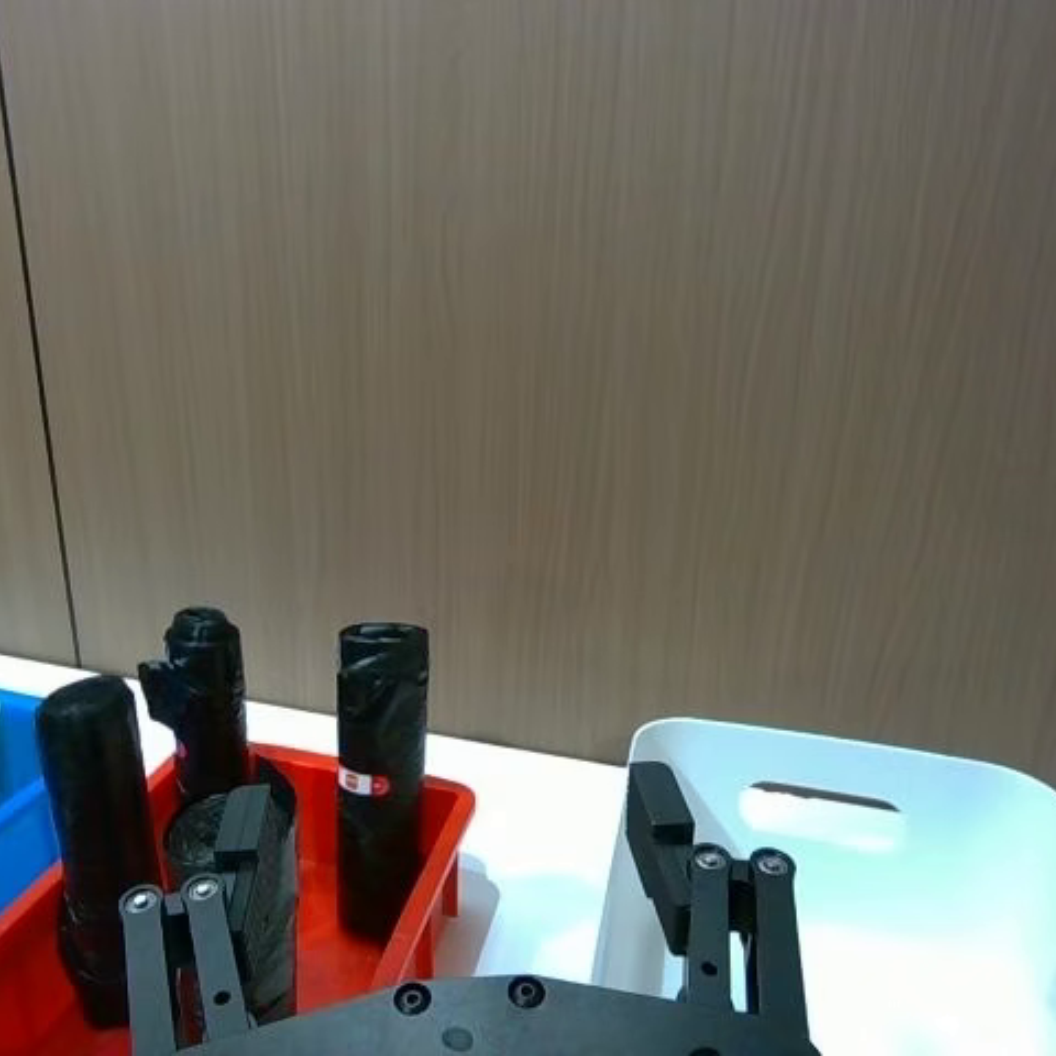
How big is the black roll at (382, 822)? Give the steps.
Physical size ≈ 16.3 cm
Edges: (382, 623), (382, 938)
Size in pixels = 938 - 623 = 315 px
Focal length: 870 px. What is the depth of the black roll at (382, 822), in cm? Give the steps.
Distance from the camera = focal length × physical size / size in pixels = 870 × 16.3 / 315 = 45.0 cm
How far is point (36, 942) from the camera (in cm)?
38.4
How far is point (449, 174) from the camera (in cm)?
53.1
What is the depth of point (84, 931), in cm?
38.3
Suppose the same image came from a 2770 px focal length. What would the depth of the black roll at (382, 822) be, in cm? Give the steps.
Distance from the camera = focal length × physical size / size in pixels = 2770 × 16.3 / 315 = 143.3 cm
